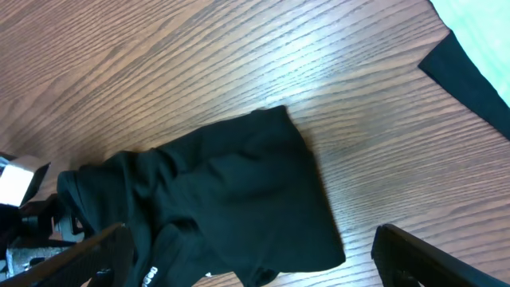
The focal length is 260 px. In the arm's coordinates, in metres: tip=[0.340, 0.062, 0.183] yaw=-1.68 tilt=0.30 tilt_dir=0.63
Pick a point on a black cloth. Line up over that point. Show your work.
Black cloth: pixel (447, 64)
Where the gripper would land: (287, 145)
Error right in the image ≈ 0.139 m
Error up in the image ≈ 0.076 m
Image right, in the arm's axes = (cos(yaw), sin(yaw)) = (cos(-1.68), sin(-1.68)) = (-0.109, -0.994)
Image up, in the arm's axes = (-sin(yaw), cos(yaw)) = (0.994, -0.109)
Move = error right × image right + error up × image up = 0.139 × (-0.109, -0.994) + 0.076 × (0.994, -0.109) = (0.060, -0.146) m
Goal = tip + move = (0.340, 0.062) + (0.060, -0.146) = (0.400, -0.084) m
Length of the move = √(0.060² + (-0.146)²) = 0.158 m
Lined up to begin with (within 0.02 m)? 0.158 ≥ 0.02, so no
